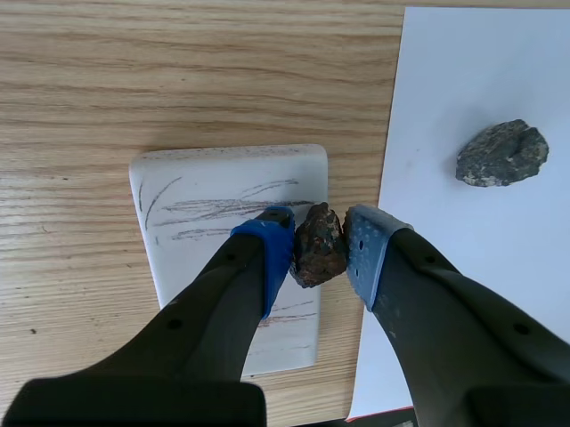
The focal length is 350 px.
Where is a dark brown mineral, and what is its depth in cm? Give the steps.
Pixel: (318, 245)
Opposite edges: (294, 245), (345, 245)
Span in pixels = 345 - 294 = 51 px
Real span: about 1.9 cm
Distance = focal length * real span / span in pixels = 350 * 1.9 / 51 = 13.0 cm
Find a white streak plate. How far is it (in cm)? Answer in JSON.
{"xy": [191, 223], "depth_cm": 11.5}
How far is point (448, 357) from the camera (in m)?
0.083
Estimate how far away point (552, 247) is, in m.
0.167
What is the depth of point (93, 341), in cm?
15.0
